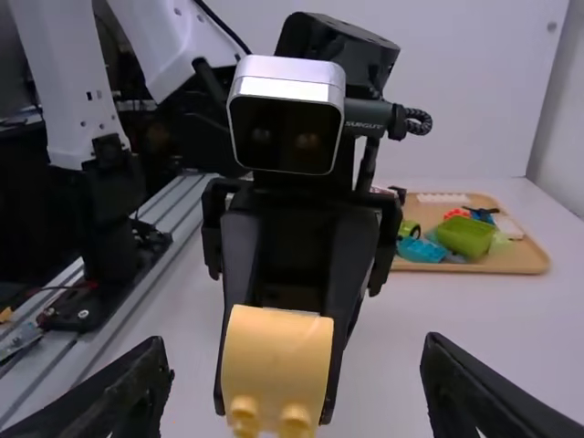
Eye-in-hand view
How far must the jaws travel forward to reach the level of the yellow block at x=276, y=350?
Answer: Roughly 0.6 centimeters ahead of the tips.
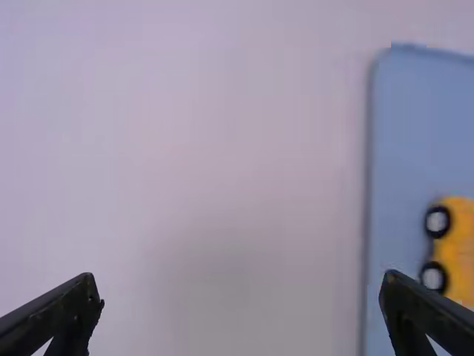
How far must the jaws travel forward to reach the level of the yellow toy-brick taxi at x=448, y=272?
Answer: Roughly 10.7 centimeters ahead of the tips.
